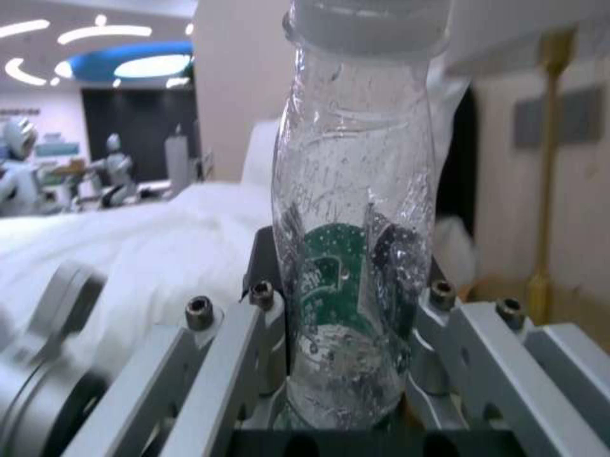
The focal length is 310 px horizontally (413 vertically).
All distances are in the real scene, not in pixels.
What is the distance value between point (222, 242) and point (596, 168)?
2.707 ft

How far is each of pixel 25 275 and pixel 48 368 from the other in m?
0.552

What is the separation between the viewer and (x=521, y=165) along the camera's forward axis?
2.551 ft

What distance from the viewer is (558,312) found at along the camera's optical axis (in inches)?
21.02

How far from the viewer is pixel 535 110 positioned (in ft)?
2.414

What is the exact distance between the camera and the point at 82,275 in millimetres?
243

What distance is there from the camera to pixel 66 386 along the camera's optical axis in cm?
21.8

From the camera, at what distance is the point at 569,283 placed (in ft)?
2.341

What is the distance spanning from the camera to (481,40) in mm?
428

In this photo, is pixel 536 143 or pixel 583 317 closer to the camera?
pixel 583 317

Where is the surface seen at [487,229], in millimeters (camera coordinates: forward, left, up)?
(869, -518, 2)

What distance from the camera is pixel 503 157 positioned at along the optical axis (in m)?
0.815

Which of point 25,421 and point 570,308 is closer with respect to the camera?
point 25,421

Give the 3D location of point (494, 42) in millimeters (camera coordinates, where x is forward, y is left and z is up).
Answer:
(408, -254, 188)

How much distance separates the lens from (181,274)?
1.809ft

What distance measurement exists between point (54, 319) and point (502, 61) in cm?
58.9

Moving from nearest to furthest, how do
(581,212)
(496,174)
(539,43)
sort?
(539,43) → (581,212) → (496,174)

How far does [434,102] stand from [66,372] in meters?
0.879

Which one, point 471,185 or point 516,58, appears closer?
point 516,58

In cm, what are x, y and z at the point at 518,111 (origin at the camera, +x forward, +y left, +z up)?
(76.9, -54.0, 22.4)

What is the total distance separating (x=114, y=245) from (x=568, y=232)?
3.532 feet

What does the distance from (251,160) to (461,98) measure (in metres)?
1.042

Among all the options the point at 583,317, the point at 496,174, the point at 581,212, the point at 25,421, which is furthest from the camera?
the point at 496,174
